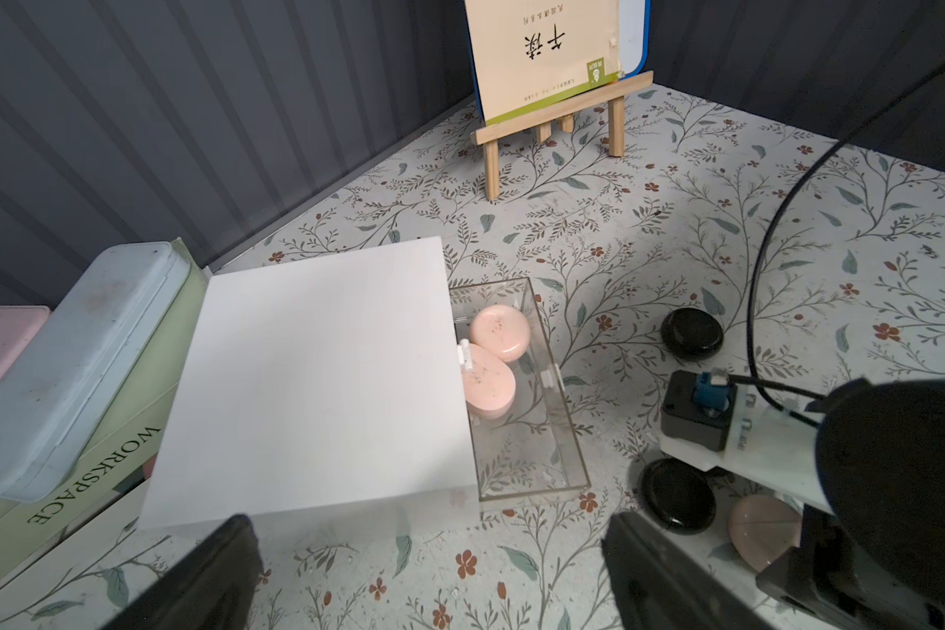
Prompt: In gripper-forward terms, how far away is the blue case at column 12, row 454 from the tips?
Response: Around 11.0 cm to go.

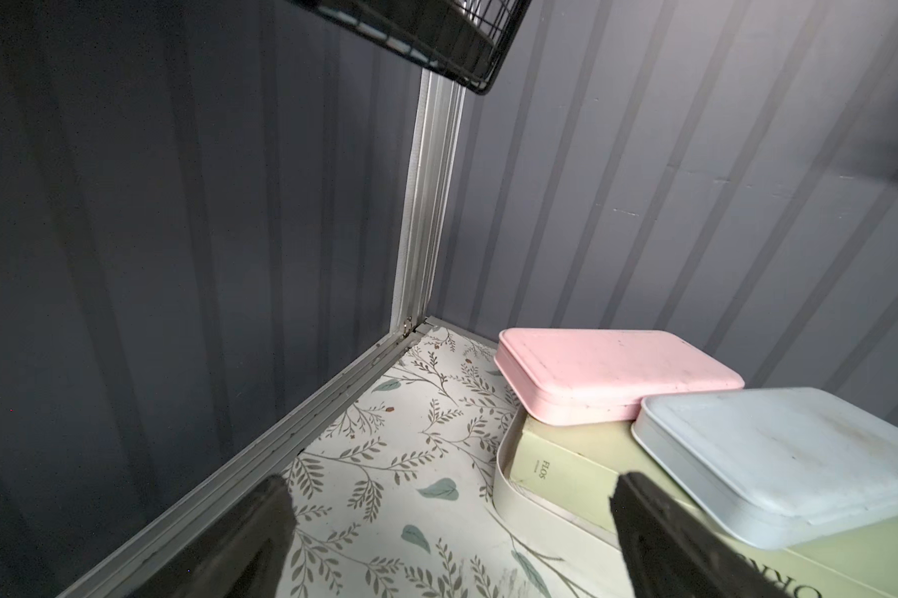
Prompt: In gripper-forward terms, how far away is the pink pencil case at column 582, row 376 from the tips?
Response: Around 12.4 cm to go.

